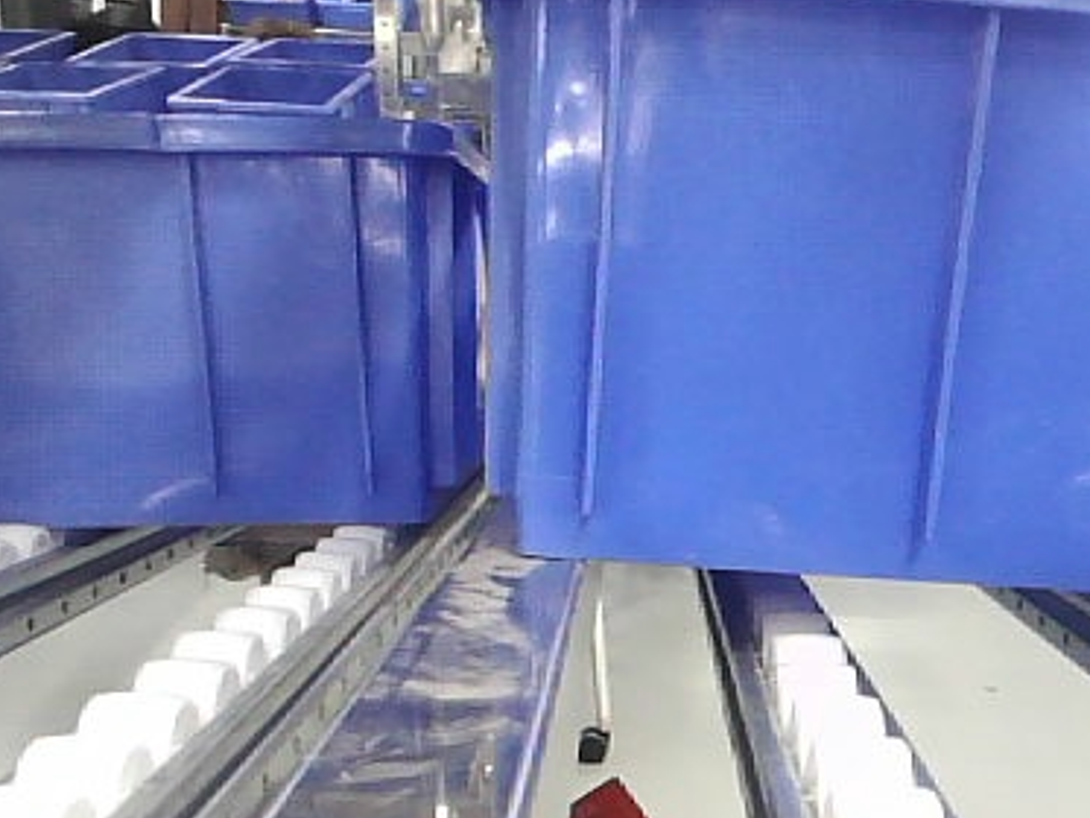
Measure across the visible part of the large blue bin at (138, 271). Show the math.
True size ≈ 16.5 cm
Endpoints: (138, 115), (138, 521)
Apparent size = 521 − 115 = 406 px
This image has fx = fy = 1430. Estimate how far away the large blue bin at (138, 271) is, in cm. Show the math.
Depth = focal length × true size ÷ apparent size = 1430 × 16.5 ÷ 406 = 58.1 cm
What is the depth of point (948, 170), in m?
0.390
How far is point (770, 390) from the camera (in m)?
0.407
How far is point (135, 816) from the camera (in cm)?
32.1
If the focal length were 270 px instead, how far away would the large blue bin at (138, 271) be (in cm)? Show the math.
Depth = focal length × true size ÷ apparent size = 270 × 16.5 ÷ 406 = 11.0 cm
